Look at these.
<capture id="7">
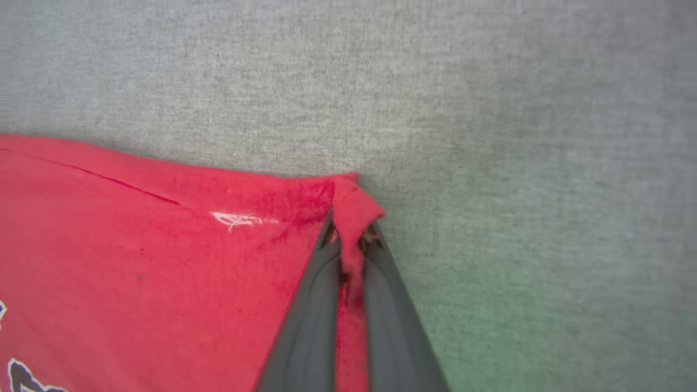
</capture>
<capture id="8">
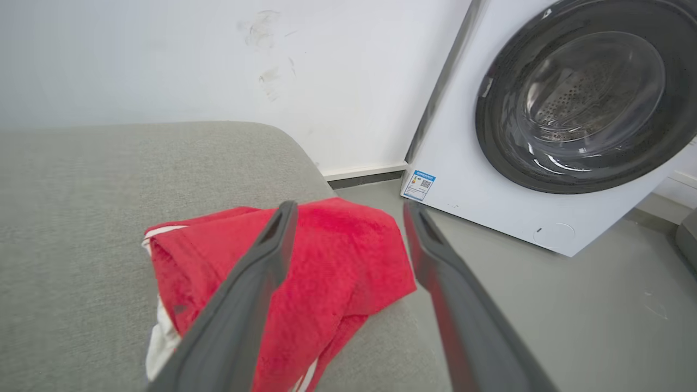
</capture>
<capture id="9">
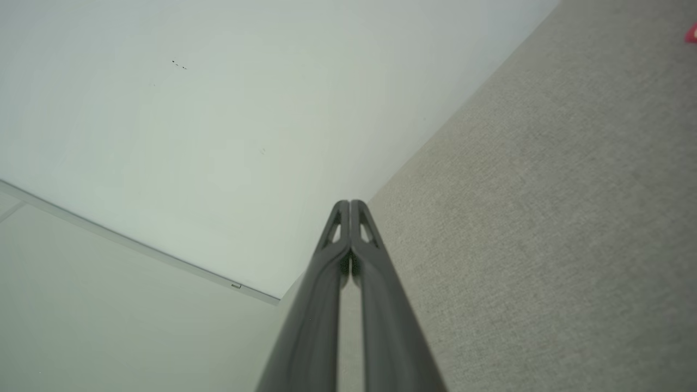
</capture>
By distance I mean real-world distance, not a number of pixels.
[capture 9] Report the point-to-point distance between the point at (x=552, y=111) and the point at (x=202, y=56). 53 cm
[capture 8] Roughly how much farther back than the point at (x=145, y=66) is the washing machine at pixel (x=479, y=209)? 36 cm
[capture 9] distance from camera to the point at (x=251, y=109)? 52 cm
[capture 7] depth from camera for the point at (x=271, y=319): 10 cm
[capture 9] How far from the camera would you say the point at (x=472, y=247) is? 24 cm
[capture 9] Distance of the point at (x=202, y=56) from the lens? 47 cm
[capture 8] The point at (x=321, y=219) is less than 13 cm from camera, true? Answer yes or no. no
